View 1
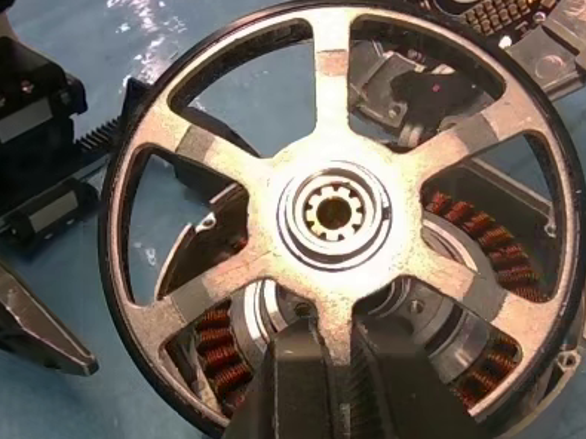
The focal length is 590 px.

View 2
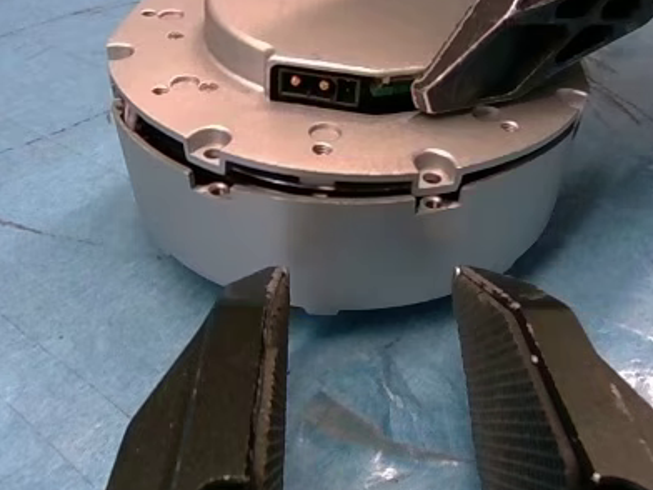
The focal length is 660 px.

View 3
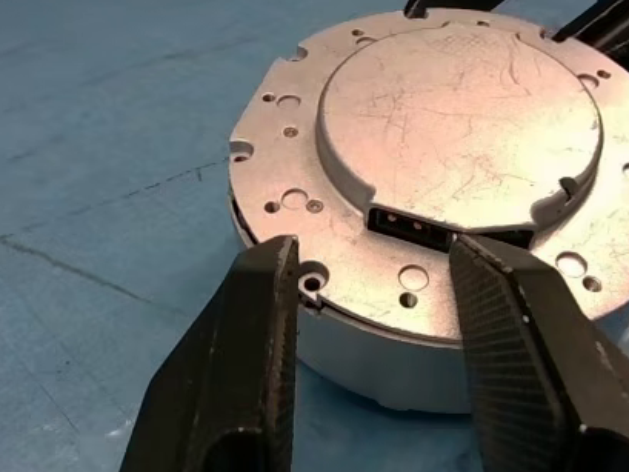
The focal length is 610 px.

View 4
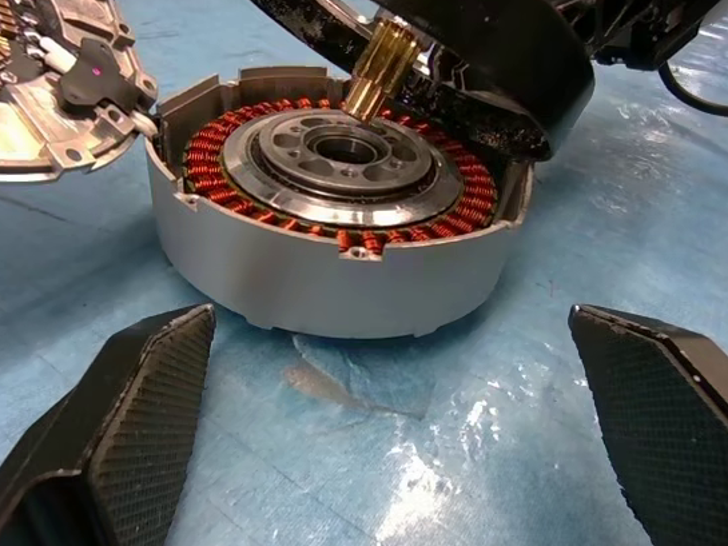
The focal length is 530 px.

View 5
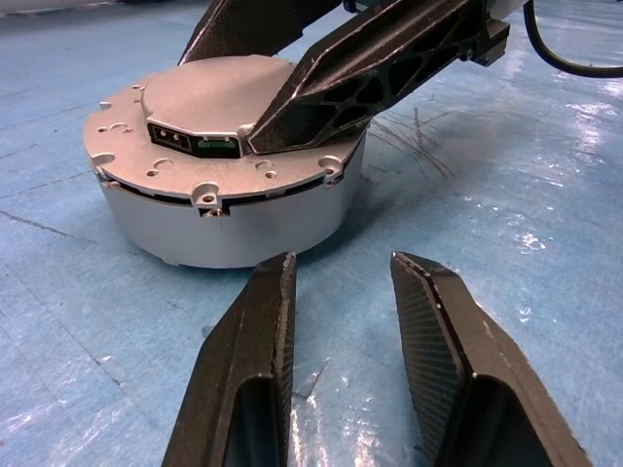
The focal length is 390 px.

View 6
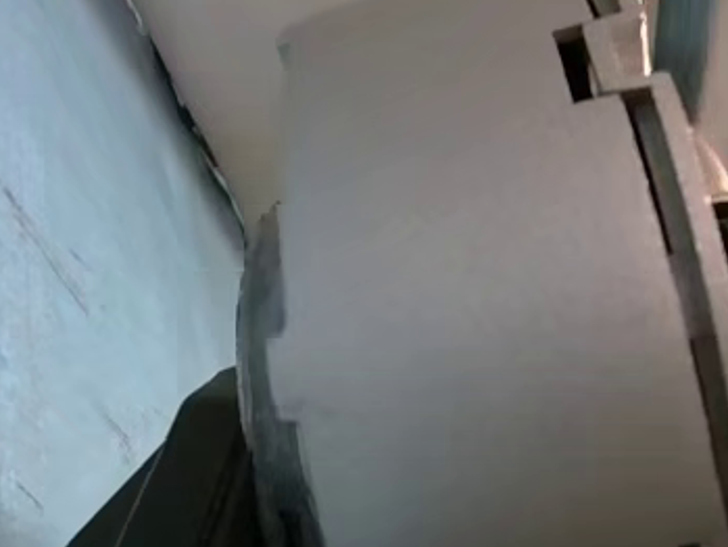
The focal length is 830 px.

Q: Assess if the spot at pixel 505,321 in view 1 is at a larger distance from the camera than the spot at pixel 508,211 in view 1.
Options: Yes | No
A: No
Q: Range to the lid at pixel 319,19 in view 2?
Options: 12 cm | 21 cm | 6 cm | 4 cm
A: 12 cm
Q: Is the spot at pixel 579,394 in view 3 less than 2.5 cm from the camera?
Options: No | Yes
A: No
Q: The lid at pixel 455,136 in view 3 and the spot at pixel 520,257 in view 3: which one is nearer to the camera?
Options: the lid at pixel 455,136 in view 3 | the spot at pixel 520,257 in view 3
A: the spot at pixel 520,257 in view 3
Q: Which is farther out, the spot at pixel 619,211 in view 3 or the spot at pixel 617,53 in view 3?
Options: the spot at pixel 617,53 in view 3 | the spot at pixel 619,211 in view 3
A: the spot at pixel 617,53 in view 3
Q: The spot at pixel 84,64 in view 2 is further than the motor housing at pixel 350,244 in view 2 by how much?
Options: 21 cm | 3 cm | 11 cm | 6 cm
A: 11 cm
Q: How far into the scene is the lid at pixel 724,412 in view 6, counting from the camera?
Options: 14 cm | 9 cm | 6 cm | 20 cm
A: 6 cm
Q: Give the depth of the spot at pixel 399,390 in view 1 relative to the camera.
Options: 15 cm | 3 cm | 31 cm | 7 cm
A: 7 cm
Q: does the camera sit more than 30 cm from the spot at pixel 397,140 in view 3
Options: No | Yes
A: No
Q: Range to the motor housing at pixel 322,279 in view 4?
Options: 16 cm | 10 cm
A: 10 cm
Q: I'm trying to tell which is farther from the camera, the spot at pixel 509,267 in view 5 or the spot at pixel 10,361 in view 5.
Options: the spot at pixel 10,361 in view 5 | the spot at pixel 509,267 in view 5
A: the spot at pixel 509,267 in view 5
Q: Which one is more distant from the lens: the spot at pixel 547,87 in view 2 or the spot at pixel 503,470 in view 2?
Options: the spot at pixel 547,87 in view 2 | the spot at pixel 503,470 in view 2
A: the spot at pixel 547,87 in view 2
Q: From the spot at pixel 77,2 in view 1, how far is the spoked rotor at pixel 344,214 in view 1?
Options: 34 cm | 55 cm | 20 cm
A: 34 cm
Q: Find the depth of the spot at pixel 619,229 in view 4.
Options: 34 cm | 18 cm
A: 18 cm
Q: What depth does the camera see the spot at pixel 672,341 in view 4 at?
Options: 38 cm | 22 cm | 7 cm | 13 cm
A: 7 cm
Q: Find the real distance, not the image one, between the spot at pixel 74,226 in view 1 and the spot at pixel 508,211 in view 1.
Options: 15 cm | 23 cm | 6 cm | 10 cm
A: 15 cm
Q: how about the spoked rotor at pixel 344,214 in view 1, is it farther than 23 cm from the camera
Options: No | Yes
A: No
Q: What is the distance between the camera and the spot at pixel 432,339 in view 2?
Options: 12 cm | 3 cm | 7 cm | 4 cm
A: 12 cm
